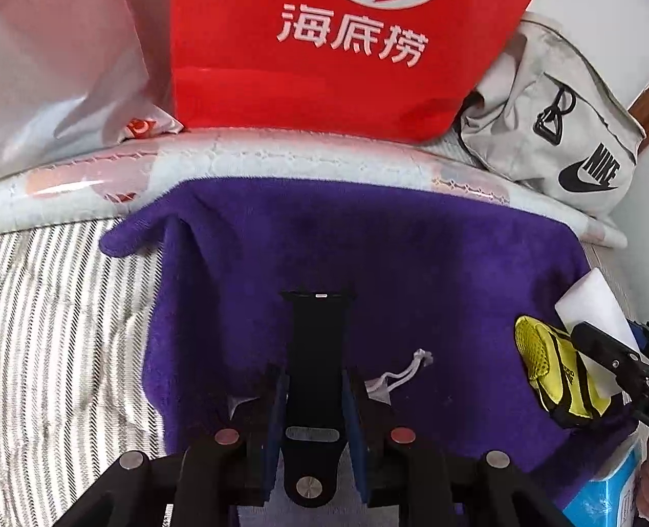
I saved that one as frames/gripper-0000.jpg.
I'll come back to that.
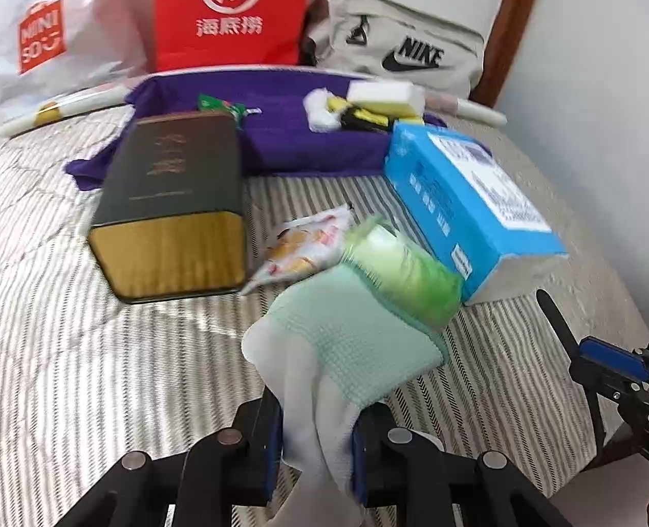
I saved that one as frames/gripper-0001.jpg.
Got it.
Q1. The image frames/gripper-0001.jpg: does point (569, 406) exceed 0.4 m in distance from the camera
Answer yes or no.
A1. No

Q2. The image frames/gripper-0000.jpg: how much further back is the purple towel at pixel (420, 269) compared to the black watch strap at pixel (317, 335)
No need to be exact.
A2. Approximately 0.07 m

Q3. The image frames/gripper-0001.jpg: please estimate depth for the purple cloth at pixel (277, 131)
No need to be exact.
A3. Approximately 0.24 m

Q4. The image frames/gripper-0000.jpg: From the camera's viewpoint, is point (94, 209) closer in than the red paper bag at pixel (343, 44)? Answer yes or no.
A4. Yes

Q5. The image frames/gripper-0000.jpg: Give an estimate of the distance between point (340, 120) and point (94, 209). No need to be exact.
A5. Approximately 0.18 m

